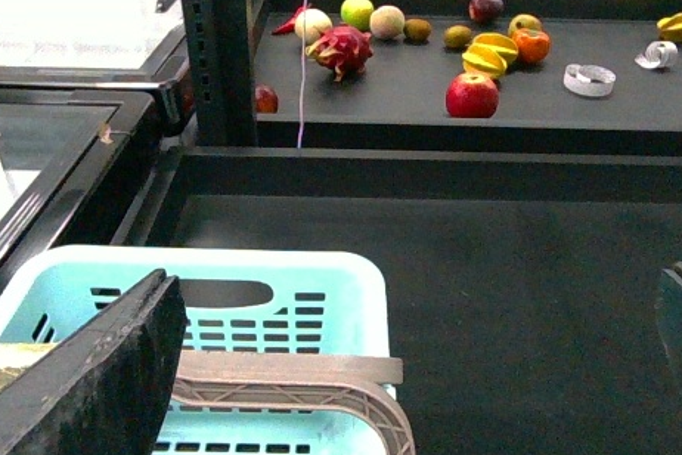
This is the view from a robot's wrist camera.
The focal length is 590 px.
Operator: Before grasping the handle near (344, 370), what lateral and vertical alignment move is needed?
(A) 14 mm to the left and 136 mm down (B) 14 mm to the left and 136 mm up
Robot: A
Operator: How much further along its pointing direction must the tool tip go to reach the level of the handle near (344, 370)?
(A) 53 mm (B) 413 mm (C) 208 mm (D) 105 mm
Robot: D
